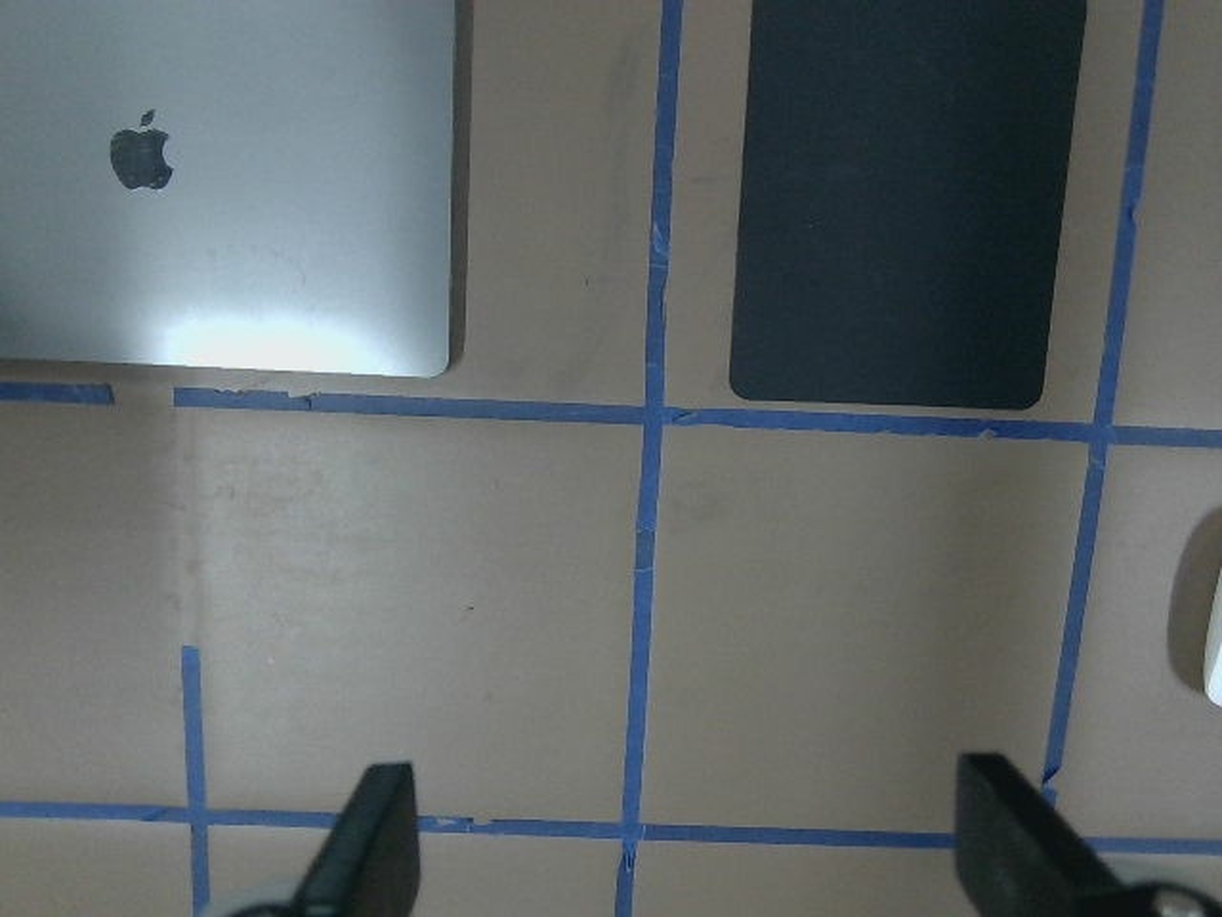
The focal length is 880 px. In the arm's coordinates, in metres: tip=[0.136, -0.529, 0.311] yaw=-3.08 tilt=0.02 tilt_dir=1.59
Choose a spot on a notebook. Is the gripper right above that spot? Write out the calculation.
Notebook: pixel (230, 170)
Going straight down, the gripper lands at: (640, 500)
Error right in the image: about -0.202 m
Error up in the image: about 0.172 m
Image right, in the arm's axes = (cos(yaw), sin(yaw)) = (cos(-3.08), sin(-3.08)) = (-0.998, -0.062)
Image up, in the arm's axes = (-sin(yaw), cos(yaw)) = (0.062, -0.998)
Move = error right * image right + error up * image up = -0.202 * (-0.998, -0.062) + 0.172 * (0.062, -0.998) = (0.212, -0.159) m
Goal = tip + move = (0.136, -0.529) + (0.212, -0.159) = (0.348, -0.688) m
Distance to move = sqrt(0.212^2 + (-0.159)^2) = 0.265 m
Lined up (within 0.02 m)? 0.265 >= 0.02, so no
